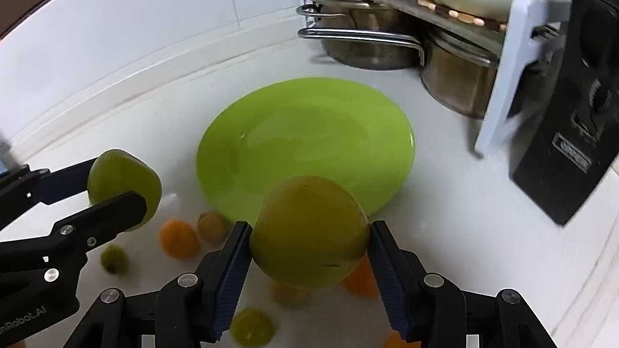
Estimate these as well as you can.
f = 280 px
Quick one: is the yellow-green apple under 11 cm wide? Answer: yes
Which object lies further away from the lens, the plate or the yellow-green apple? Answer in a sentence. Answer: The plate is deeper.
